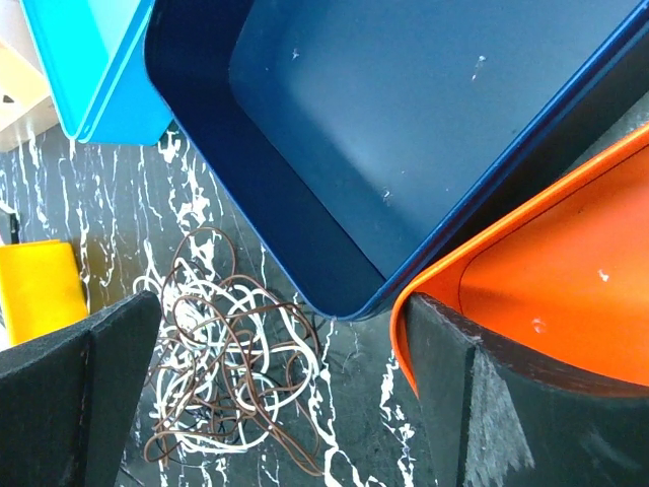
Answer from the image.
How far are you from the dark blue tray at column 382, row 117? Measure from the fingertips.
A: 4 centimetres
B: 17 centimetres
C: 10 centimetres
D: 6 centimetres
Answer: C
